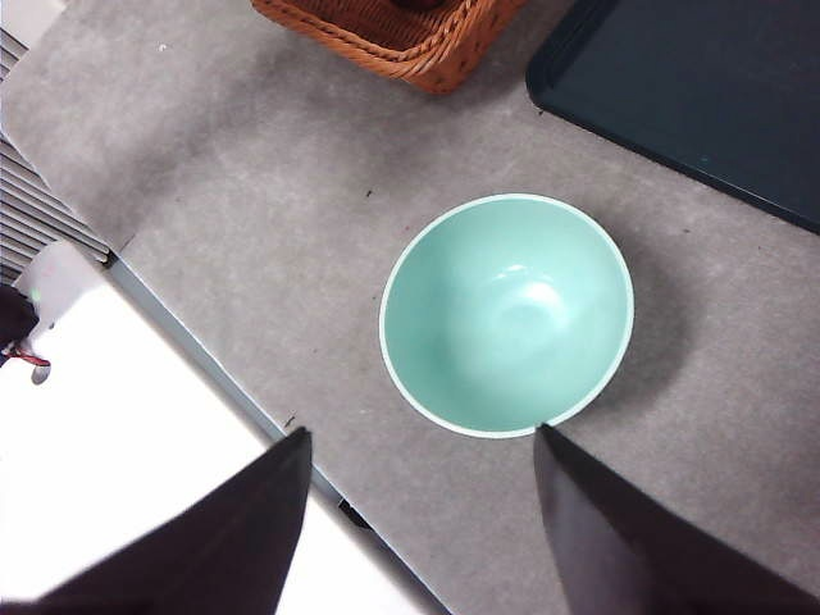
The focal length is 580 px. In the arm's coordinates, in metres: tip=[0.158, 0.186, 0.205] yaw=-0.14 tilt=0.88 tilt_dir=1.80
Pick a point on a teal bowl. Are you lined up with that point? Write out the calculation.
Teal bowl: pixel (506, 314)
Going straight down, the gripper lands at: (575, 518)
Gap right in the image ≈ -0.023 m
Gap up in the image ≈ 0.103 m
Image right, in the arm's axes = (cos(yaw), sin(yaw)) = (cos(-0.14), sin(-0.14)) = (0.990, -0.140)
Image up, in the arm's axes = (-sin(yaw), cos(yaw)) = (0.140, 0.990)
Move = gap right × image right + gap up × image up = -0.023 × (0.990, -0.140) + 0.103 × (0.140, 0.990) = (-0.008, 0.105) m
Target = tip + move = (0.158, 0.186) + (-0.008, 0.105) = (0.150, 0.291) m
Distance to move = √((-0.008)² + 0.105²) = 0.105 m
Lined up (within 0.02 m)? 0.105 ≥ 0.02, so no
